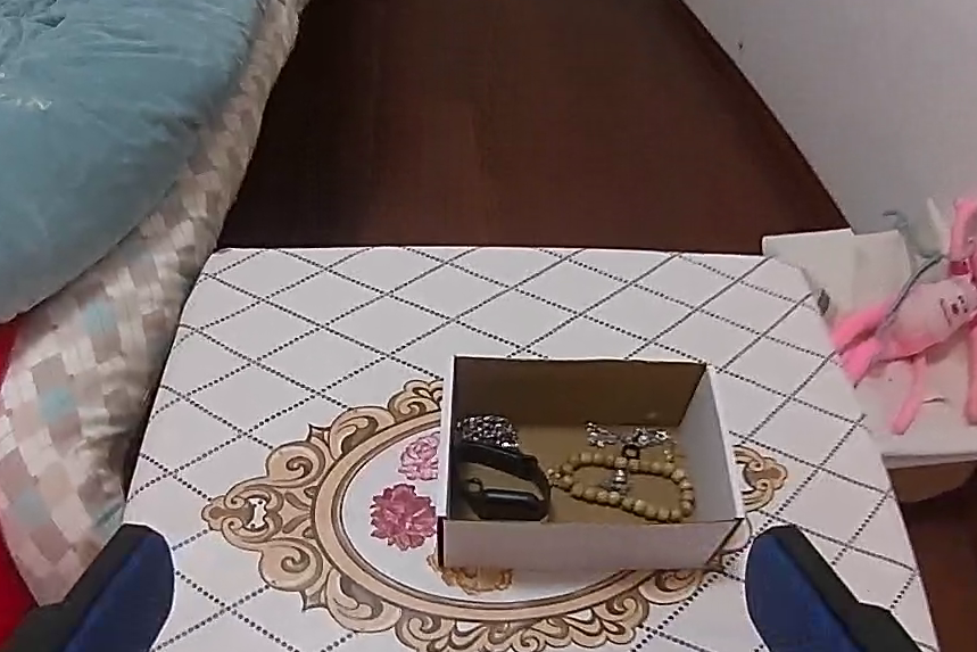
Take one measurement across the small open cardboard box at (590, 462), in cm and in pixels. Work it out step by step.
Real size: about 14.1 cm
Opposite edges: (588, 575), (592, 358)
Size in pixels = sqrt((592 - 588)^2 + (575 - 358)^2) = 217 px
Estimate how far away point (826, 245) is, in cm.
98.1
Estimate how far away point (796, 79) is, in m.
1.379
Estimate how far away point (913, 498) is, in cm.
82.5
